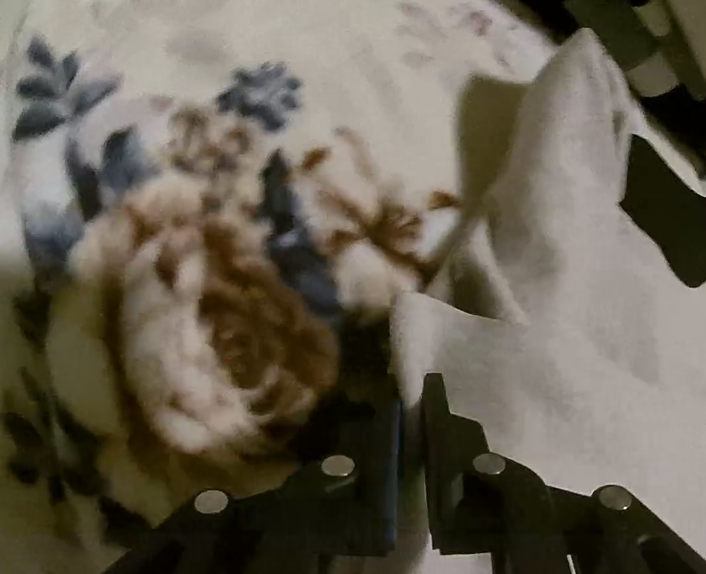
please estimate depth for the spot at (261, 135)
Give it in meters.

About 0.136 meters

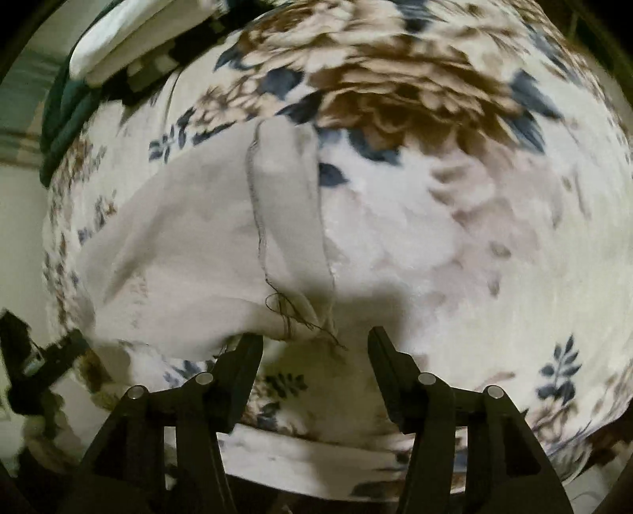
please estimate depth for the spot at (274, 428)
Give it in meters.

About 0.213 meters

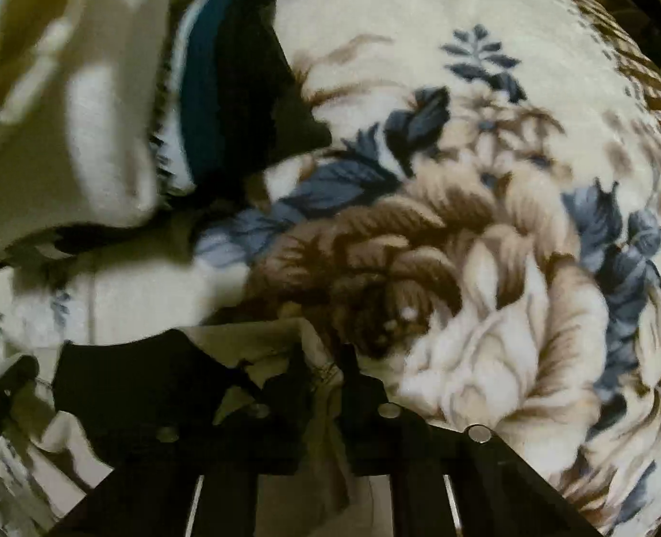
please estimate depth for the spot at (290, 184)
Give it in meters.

About 0.142 meters

